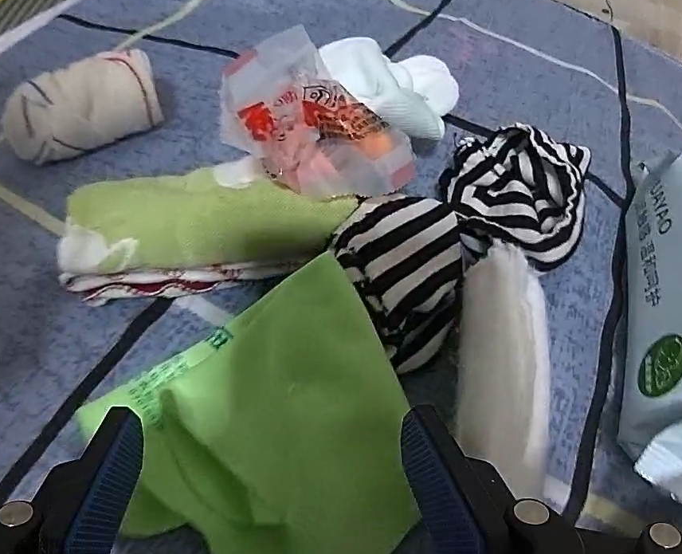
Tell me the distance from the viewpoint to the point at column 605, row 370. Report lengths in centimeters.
17 cm.
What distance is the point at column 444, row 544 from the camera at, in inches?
3 in.
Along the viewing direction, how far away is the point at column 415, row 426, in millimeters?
108 mm.
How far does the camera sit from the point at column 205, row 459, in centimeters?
13 cm.
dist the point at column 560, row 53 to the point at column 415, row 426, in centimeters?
36 cm.
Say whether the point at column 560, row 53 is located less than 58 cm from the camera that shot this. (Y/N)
Y.
